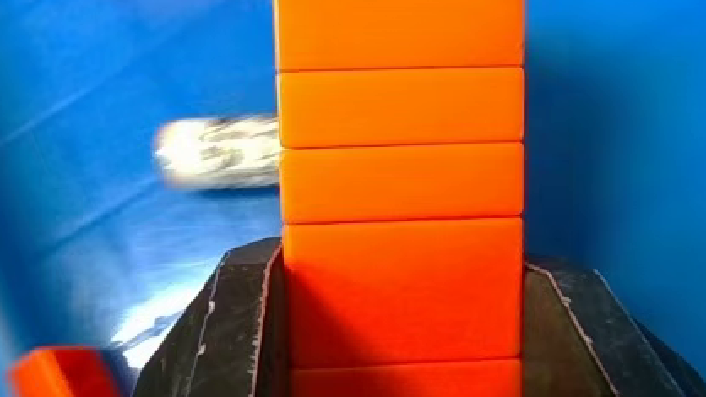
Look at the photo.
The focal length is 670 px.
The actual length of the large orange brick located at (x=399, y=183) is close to 3.2 centimeters.
